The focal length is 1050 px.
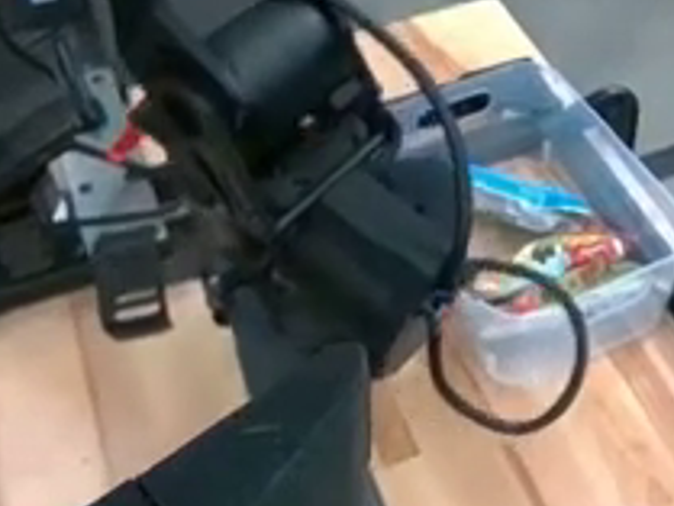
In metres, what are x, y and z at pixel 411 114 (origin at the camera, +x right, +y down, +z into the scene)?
(0.053, -0.097, 0.729)

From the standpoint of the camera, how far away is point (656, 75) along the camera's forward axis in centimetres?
211.4

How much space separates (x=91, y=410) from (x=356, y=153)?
0.996 feet

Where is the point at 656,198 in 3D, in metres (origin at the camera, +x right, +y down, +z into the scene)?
(0.200, -0.034, 0.637)

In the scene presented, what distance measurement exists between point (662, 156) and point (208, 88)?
1.71 meters

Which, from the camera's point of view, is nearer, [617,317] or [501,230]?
[617,317]

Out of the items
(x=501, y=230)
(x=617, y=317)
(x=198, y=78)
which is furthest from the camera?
(x=501, y=230)

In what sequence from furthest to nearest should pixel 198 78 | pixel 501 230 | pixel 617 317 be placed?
1. pixel 501 230
2. pixel 617 317
3. pixel 198 78

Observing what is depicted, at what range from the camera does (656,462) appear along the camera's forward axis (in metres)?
0.58

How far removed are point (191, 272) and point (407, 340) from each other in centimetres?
17.1

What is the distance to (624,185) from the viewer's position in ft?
2.19

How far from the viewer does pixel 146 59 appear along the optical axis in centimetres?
39.3

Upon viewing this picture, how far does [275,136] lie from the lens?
399mm

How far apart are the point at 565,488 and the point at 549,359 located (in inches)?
3.36

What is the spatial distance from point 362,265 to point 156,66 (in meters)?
0.11

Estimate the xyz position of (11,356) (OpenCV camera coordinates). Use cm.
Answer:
(-19.6, 6.3, 68.5)

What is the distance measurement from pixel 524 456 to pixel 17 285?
33.6 cm

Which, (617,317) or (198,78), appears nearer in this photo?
(198,78)

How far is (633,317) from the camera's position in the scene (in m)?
0.64

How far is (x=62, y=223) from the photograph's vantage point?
701 millimetres

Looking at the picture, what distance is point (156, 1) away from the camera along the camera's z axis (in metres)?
0.38

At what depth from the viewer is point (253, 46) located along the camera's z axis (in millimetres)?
381
